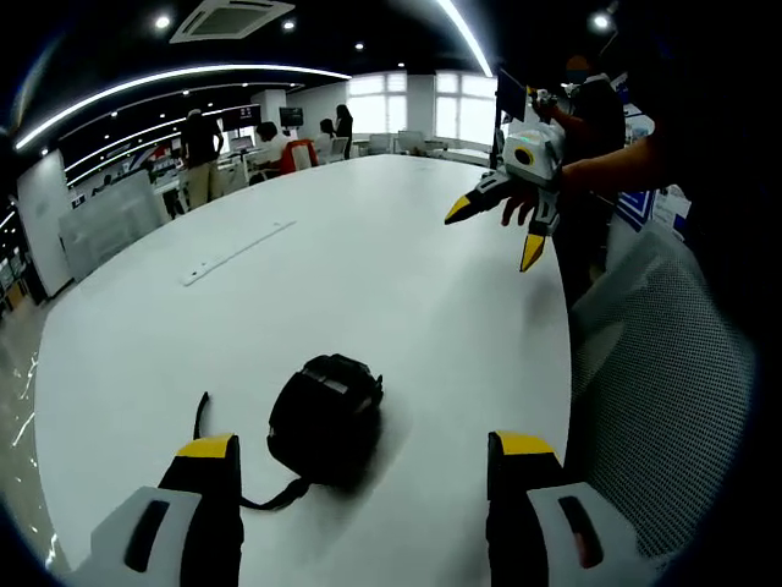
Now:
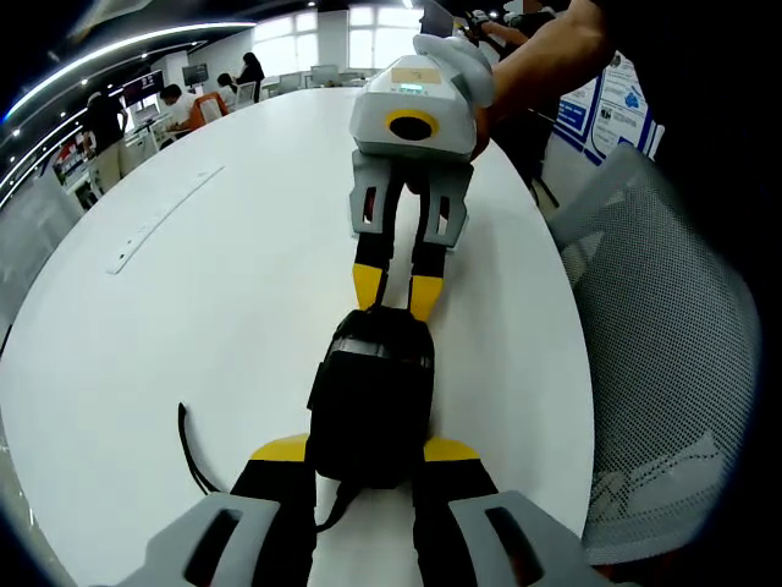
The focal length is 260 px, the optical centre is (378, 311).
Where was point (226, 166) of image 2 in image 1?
[301, 221]
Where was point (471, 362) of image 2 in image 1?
[440, 423]
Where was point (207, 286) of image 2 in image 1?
[259, 316]
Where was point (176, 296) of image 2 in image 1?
[234, 316]
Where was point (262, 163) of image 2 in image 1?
[330, 225]
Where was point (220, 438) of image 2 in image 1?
[229, 421]
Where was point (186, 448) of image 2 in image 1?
[201, 418]
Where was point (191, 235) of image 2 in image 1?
[258, 273]
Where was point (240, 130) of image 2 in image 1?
[321, 187]
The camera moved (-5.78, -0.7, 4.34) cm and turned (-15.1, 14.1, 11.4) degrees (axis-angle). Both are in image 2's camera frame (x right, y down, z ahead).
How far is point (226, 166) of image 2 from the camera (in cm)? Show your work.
Same point in image 1: (301, 221)
Lens distortion: too large to triangulate
Estimated depth ≈ 38.8 cm
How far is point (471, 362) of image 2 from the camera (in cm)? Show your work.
Same point in image 1: (440, 423)
Lens distortion: too large to triangulate
Estimated depth ≈ 18.6 cm
